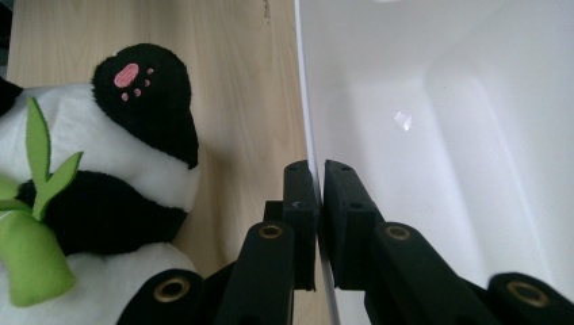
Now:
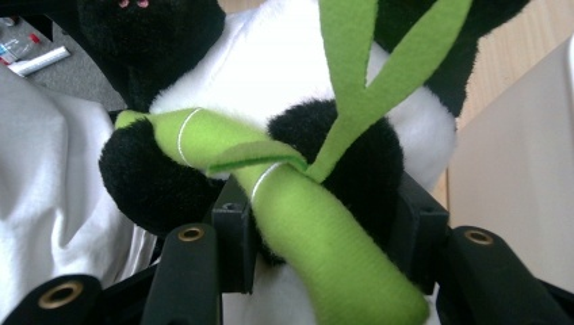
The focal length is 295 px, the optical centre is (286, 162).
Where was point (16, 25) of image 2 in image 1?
out of view
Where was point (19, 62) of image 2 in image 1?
out of view
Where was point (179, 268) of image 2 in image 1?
on the gripper
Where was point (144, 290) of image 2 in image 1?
on the gripper
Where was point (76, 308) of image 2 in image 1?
on the gripper
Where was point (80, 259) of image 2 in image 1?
out of view
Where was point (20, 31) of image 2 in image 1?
out of view
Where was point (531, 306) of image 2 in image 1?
on the gripper
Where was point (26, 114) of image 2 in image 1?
out of view
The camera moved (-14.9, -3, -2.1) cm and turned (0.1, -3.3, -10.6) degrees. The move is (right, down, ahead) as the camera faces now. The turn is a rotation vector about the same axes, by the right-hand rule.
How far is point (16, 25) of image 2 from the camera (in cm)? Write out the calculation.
In image 1: out of view, so can't triangulate
Estimated depth: about 116.5 cm
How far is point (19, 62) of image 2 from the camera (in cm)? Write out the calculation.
In image 1: out of view, so can't triangulate
Estimated depth: about 112.7 cm
